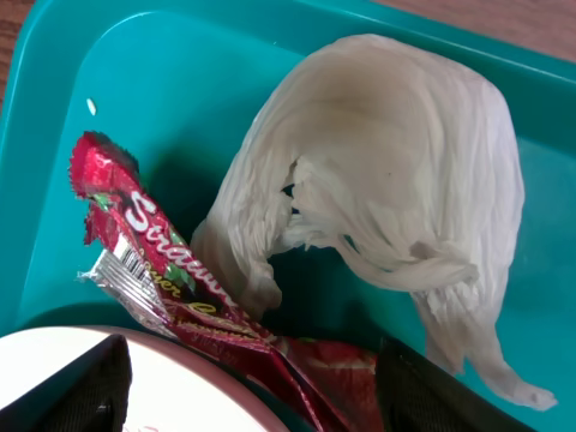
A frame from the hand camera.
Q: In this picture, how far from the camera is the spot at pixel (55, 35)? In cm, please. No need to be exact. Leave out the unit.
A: 12
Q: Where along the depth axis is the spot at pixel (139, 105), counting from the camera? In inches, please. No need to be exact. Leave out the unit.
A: 5
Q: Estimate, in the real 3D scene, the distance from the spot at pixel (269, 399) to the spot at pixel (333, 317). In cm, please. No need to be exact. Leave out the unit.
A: 3
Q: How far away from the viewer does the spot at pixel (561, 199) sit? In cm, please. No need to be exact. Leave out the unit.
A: 11
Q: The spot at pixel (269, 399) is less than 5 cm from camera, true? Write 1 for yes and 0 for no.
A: 0
